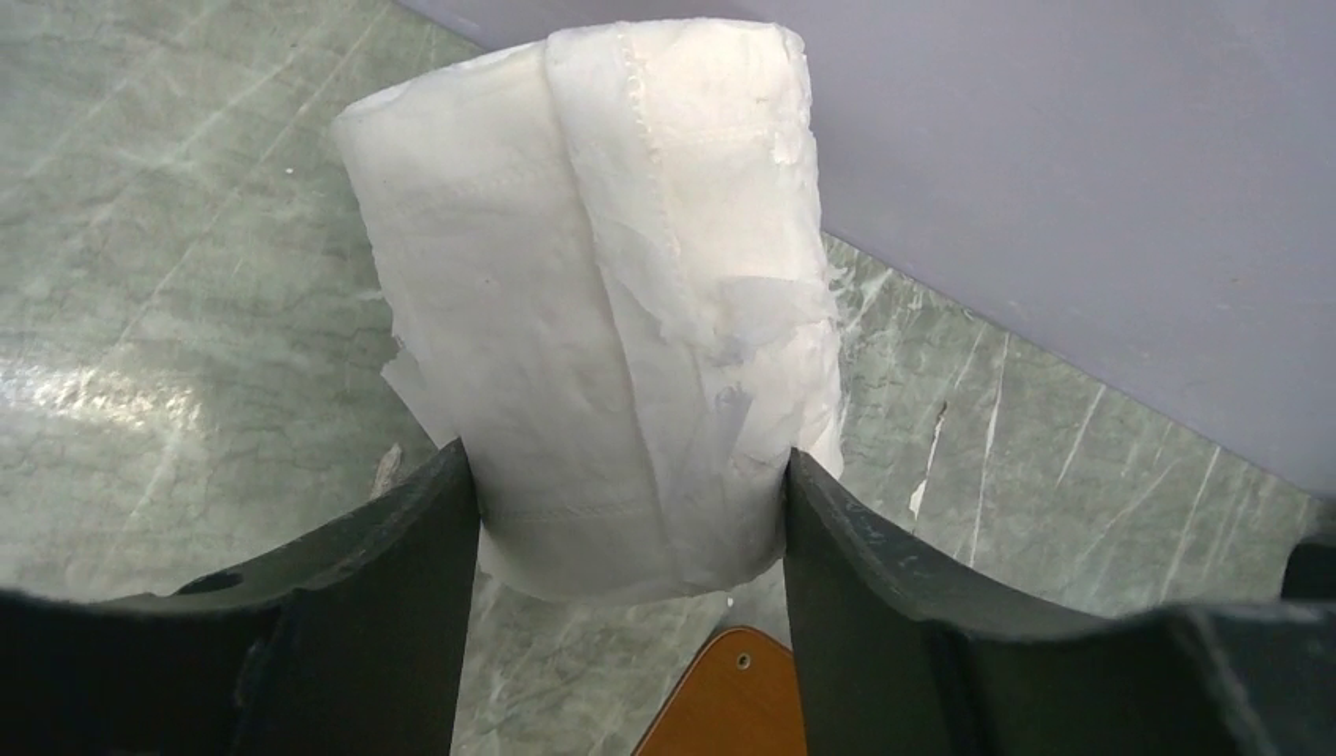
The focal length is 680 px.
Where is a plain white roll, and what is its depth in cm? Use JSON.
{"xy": [599, 282], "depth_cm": 11.7}
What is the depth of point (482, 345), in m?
0.12
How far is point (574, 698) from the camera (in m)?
0.23
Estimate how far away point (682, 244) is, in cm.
11.7
